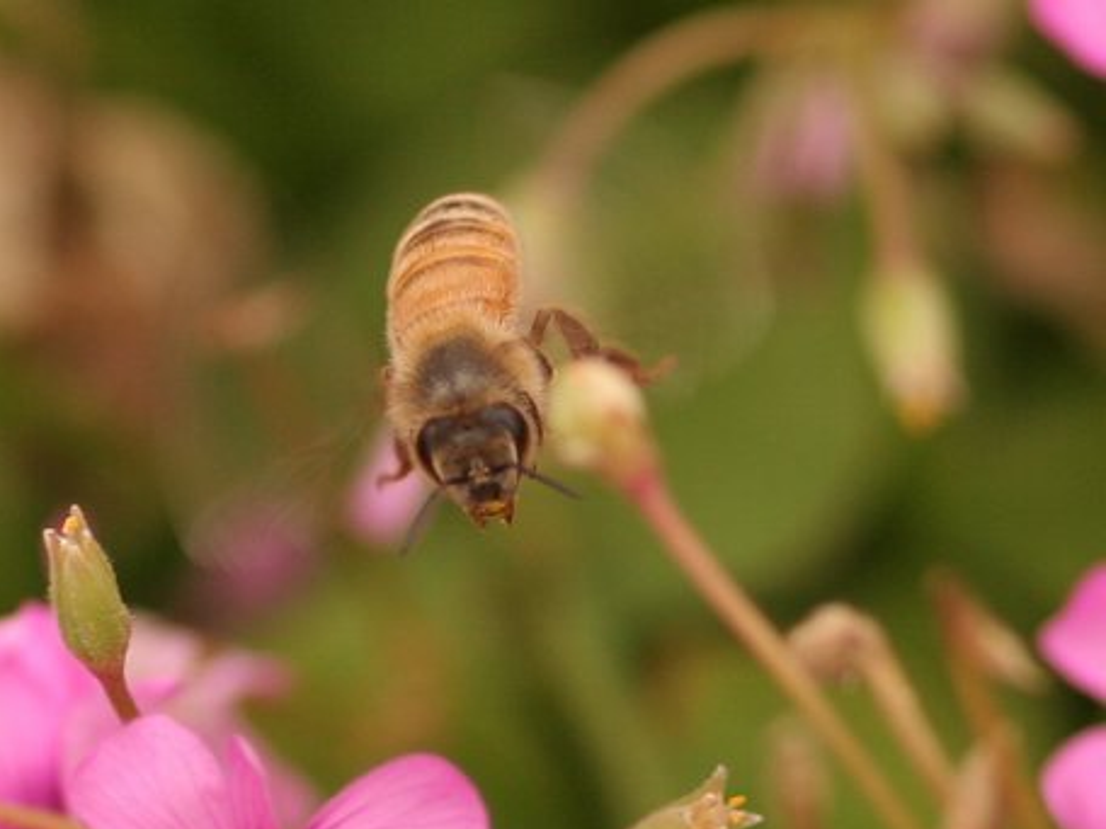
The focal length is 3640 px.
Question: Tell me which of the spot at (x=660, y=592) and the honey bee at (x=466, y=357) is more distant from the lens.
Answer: the spot at (x=660, y=592)

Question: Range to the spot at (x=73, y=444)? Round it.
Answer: 0.21 m

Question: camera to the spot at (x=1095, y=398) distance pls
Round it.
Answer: 0.20 m

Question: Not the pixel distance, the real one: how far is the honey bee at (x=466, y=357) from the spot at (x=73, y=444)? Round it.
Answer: 0.07 m

